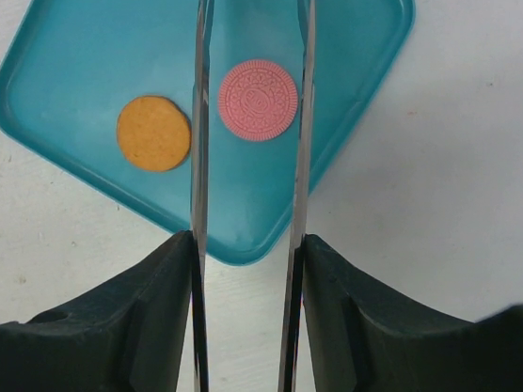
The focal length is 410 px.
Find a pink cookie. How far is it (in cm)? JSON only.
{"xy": [258, 94], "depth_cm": 22.7}
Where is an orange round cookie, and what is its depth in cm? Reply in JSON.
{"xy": [152, 130], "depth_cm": 23.1}
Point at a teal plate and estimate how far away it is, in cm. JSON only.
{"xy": [100, 52], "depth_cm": 23.3}
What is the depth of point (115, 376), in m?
0.062
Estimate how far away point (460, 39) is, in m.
0.225
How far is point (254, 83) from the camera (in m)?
0.226
